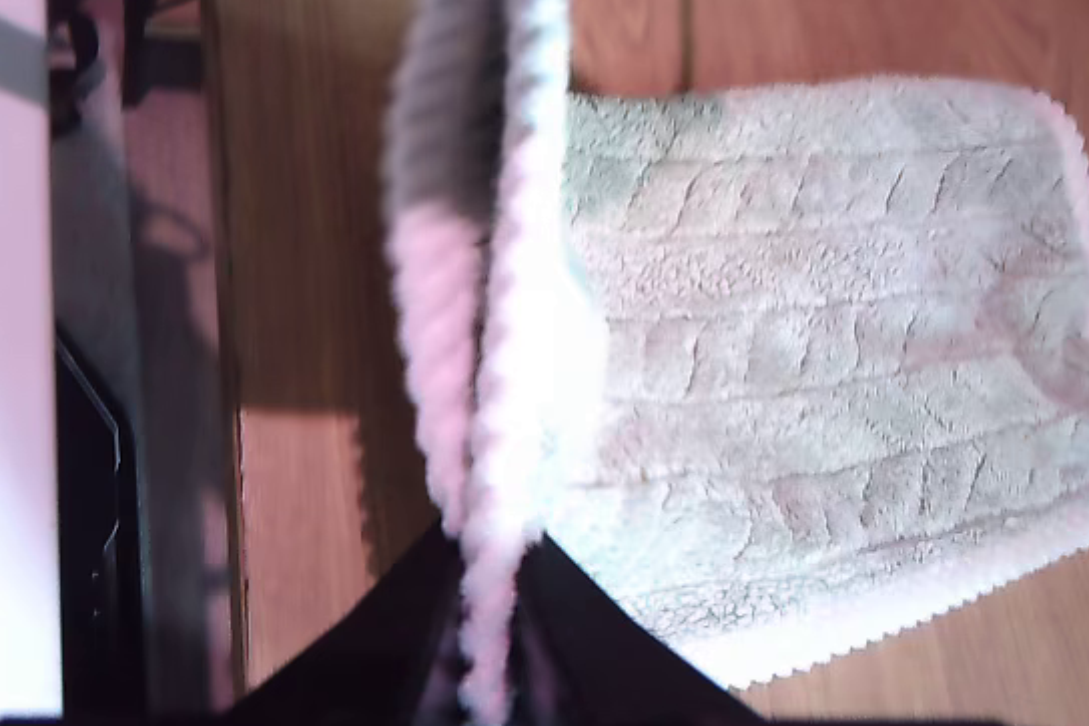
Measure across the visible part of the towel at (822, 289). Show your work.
True size ≈ 15.6 cm
Edge pixels: (822, 87), (822, 660)
Apparent size = 660 - 87 = 573 px
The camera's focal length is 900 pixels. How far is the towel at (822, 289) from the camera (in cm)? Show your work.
Depth = focal length × true size / apparent size = 900 × 15.6 / 573 = 24.5 cm
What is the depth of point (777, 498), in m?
0.221
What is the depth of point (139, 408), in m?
0.857
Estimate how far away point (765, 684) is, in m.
0.217
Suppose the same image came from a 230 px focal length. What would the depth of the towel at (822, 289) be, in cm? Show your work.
Depth = focal length × true size / apparent size = 230 × 15.6 / 573 = 6.3 cm
